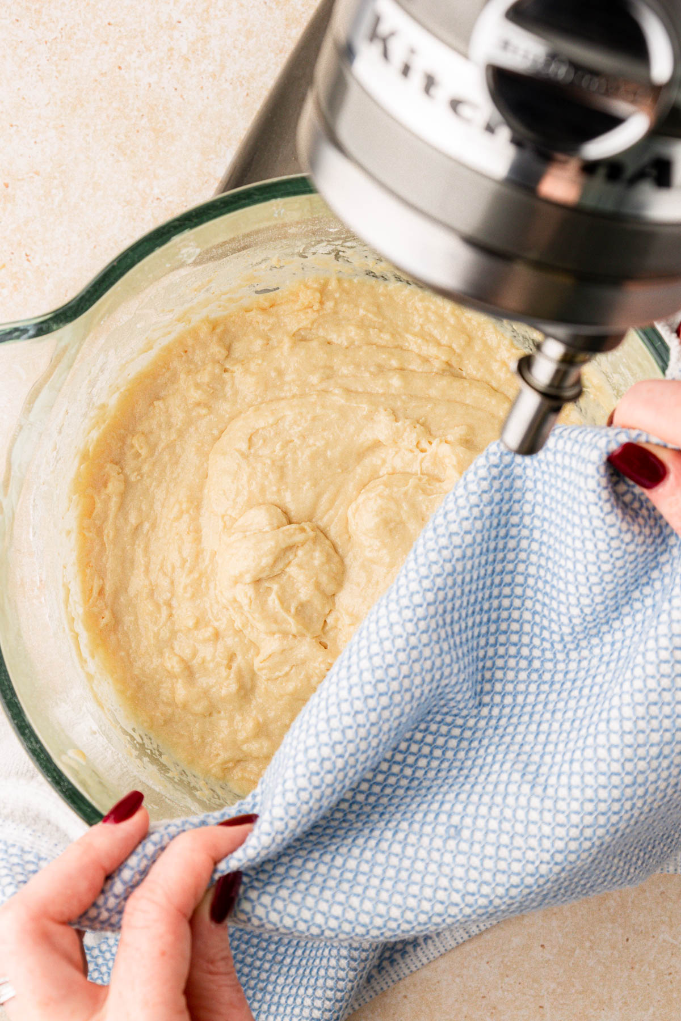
Is the bread dough at (272, 501) nearer the camera than the point at (528, 513) is? Answer yes or no.
No
Depth reading at the point at (549, 257)? (in cm) No need to be exact. Just the number.
19
Between the point at (11, 185) and the bread dough at (272, 501), how far is it? (in cm) No need to be exact. Just the number.
15
